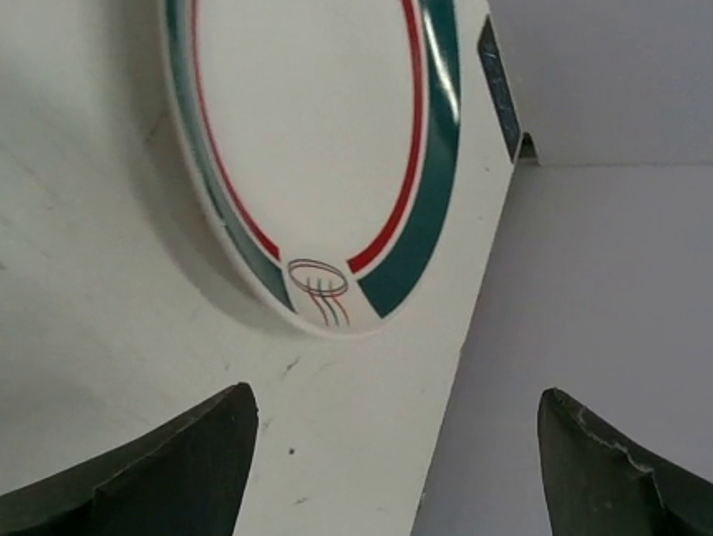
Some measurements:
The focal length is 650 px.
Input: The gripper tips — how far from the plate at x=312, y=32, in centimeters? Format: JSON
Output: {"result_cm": 17.3}
